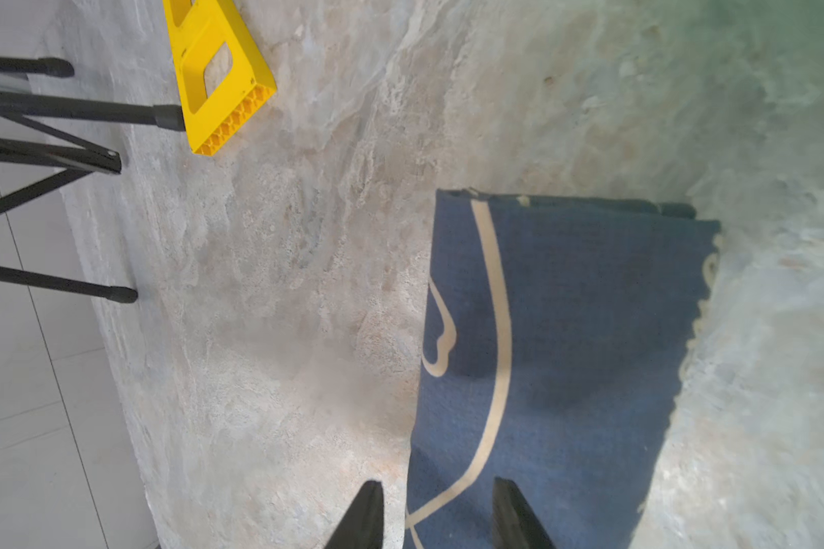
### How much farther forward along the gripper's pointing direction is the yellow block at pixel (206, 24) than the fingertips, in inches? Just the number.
9.4

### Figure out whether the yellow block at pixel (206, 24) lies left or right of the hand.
left

